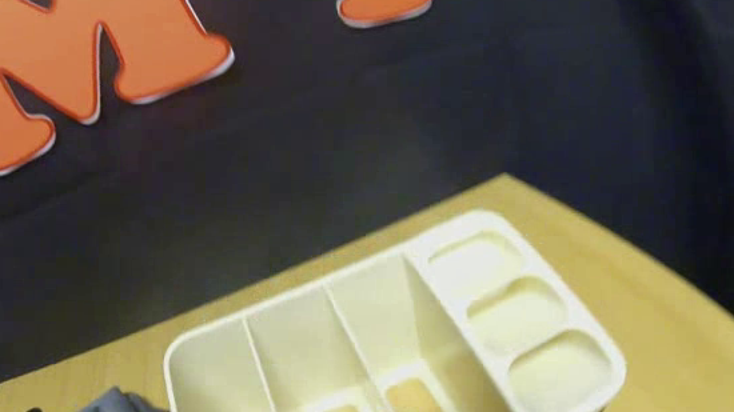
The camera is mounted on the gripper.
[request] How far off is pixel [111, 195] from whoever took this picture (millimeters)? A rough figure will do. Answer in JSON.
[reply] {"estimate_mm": 482}
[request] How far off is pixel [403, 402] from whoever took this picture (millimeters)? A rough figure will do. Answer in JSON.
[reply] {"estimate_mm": 413}
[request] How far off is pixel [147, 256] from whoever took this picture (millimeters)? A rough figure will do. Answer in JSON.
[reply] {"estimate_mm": 550}
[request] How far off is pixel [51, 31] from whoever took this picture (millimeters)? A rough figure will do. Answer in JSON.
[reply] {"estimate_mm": 334}
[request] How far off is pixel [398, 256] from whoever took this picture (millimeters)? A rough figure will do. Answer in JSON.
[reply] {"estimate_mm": 376}
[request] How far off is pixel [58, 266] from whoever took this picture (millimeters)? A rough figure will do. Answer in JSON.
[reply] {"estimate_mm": 484}
